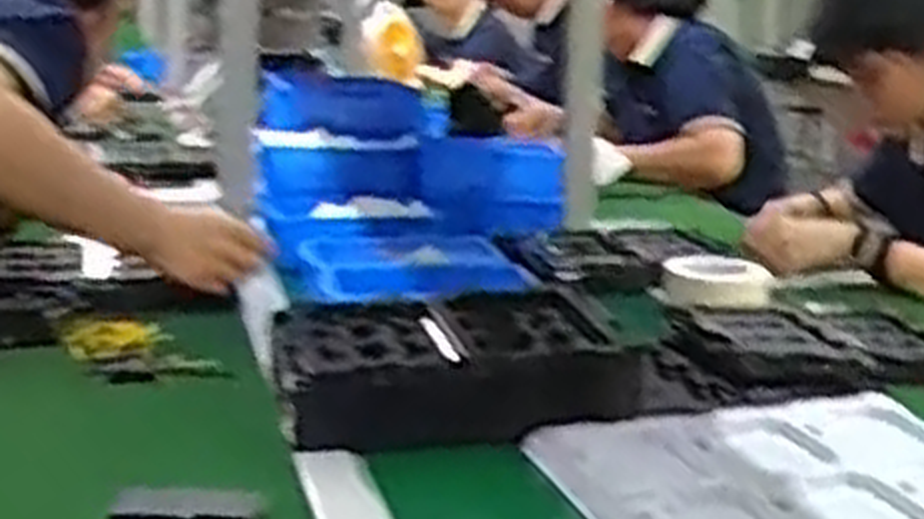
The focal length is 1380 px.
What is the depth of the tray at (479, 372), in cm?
115.2
